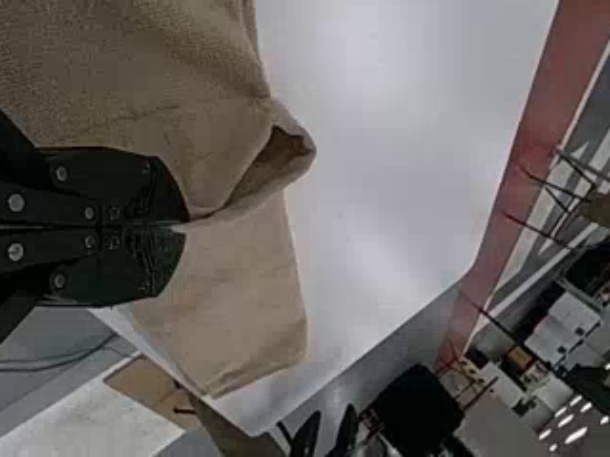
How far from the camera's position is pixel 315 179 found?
0.407 meters

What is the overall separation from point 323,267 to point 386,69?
0.254 meters

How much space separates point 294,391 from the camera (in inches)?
29.20

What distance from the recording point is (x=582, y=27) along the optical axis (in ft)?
7.695

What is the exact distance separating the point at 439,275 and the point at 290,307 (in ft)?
1.418

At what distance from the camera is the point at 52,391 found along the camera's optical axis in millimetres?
1546

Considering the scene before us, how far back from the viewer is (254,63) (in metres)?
0.276

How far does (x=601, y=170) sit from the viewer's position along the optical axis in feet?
14.174

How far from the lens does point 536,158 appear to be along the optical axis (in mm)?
3157

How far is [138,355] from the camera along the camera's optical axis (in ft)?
5.359

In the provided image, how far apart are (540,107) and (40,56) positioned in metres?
3.075

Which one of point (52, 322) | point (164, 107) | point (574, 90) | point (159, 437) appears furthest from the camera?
point (574, 90)

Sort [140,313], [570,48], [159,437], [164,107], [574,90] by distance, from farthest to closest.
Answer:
[574,90] > [570,48] > [159,437] > [140,313] > [164,107]

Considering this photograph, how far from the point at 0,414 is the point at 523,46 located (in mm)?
1907

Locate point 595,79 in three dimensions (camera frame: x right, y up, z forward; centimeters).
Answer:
(210.3, 108.4, 285.6)

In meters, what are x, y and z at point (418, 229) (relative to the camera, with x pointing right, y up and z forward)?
(0.173, -0.001, 0.621)

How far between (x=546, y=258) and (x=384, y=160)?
6066 millimetres

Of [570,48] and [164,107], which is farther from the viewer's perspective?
[570,48]

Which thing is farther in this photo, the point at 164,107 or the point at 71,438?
the point at 71,438

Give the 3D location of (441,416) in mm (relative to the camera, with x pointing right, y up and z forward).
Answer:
(1471, -2026, 4371)

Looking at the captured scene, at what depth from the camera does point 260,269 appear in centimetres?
42.9

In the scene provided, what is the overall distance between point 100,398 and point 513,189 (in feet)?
10.307

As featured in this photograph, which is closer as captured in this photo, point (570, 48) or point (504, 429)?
point (570, 48)
